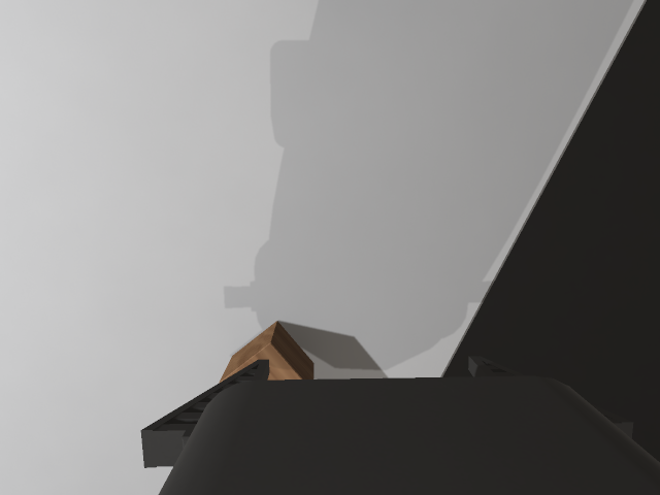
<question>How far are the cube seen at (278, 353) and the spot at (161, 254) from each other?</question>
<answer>About 8.0 centimeters.</answer>
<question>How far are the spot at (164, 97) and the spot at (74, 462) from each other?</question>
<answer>About 20.1 centimeters.</answer>
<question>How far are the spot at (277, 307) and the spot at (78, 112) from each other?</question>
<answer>About 13.5 centimeters.</answer>
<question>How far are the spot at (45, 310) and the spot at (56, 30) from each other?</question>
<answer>About 13.6 centimeters.</answer>
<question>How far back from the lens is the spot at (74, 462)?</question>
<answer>About 22.9 centimeters.</answer>
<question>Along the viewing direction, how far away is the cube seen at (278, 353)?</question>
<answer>About 18.9 centimeters.</answer>
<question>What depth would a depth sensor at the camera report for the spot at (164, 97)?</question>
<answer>About 20.0 centimeters.</answer>
